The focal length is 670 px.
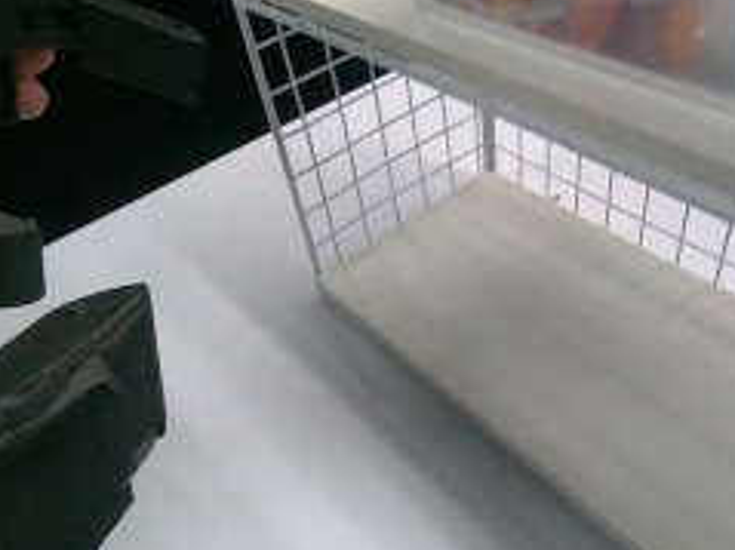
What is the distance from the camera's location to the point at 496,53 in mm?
199

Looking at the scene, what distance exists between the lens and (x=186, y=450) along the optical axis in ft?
1.198

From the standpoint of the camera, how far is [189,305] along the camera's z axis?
17.66 inches

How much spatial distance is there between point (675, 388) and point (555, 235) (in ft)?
0.423

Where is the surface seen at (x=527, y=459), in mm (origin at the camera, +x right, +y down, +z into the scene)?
(75, 86, 309)

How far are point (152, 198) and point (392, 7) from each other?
363 mm

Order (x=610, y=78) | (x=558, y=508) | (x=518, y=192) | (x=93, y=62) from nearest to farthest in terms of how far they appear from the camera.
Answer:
1. (x=610, y=78)
2. (x=93, y=62)
3. (x=558, y=508)
4. (x=518, y=192)

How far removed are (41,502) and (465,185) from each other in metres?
0.420

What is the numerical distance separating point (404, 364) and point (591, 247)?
135 millimetres

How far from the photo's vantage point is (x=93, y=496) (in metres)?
0.075

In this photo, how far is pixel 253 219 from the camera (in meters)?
0.506

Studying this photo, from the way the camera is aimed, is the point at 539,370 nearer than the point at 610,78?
No

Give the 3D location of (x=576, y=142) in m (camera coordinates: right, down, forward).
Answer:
(0.058, -0.036, 0.180)

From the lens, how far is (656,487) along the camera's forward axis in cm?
28.3

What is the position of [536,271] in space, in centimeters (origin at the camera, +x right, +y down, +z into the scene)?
(10.1, -0.2, 39.0)

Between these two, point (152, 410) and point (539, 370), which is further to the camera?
point (539, 370)

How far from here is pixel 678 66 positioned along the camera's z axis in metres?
0.156

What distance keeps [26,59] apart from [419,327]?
230 mm

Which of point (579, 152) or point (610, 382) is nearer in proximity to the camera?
point (579, 152)

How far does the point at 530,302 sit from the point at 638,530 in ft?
0.454

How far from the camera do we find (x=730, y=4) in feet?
0.450

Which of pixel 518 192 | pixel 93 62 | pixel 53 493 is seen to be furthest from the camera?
pixel 518 192

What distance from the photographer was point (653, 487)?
283mm
